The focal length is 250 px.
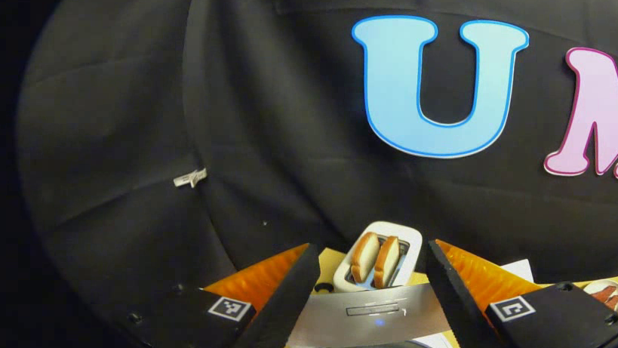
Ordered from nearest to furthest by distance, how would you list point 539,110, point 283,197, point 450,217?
point 539,110, point 450,217, point 283,197

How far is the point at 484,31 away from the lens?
26.5 cm

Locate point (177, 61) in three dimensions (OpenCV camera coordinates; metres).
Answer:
(-0.407, -0.337, 0.555)

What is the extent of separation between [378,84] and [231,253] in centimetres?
80.5

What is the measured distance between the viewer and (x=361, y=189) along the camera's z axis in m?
0.55

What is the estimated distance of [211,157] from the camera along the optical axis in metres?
0.70

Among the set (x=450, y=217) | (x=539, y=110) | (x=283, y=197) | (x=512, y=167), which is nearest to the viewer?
(x=539, y=110)

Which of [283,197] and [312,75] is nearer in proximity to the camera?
[312,75]

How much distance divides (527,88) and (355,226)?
53.3 centimetres

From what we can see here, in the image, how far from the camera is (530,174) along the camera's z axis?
326mm

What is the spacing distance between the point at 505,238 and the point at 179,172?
2.947 feet

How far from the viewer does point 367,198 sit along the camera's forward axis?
552 millimetres

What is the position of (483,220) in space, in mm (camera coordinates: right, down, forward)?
(370, 130, 420)

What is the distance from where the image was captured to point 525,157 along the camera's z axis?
32.1 cm

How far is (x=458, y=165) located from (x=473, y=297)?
1.337 ft

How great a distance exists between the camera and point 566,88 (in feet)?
0.70

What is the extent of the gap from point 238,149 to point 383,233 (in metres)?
0.45

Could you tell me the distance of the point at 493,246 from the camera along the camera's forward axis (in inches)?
16.90

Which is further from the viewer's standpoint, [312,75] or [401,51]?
[312,75]

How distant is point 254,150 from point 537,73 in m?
0.69

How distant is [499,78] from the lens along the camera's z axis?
0.29 metres

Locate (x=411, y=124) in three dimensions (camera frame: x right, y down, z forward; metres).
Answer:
(0.196, -0.108, 0.425)
